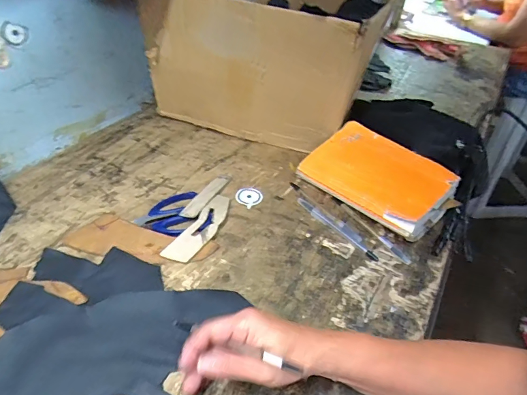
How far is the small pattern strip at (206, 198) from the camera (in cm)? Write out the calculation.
Opposite edges: (224, 176), (185, 217)
Real size ≈ 8.5 cm
Apparent size = √((224 − 185)² + (217 − 176)²) = 57 px
Focal length ≈ 380 px
Distance from the camera = focal length × real size / apparent size = 380 × 8.5 / 57 = 56.7 cm
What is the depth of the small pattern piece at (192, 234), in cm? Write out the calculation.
Opposite edges: (229, 198), (169, 260)
Real size ≈ 11.7 cm
Apparent size = √((229 − 169)² + (260 − 198)²) = 86 px
Distance from the camera = focal length × real size / apparent size = 380 × 11.7 / 86 = 51.7 cm
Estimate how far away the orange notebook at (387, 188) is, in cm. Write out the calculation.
Opposite edges: (322, 143), (444, 214)
Real size ≈ 21.3 cm
Apparent size = √((444 − 322)² + (214 − 143)²) = 141 px
Distance from the camera = focal length × real size / apparent size = 380 × 21.3 / 141 = 57.4 cm
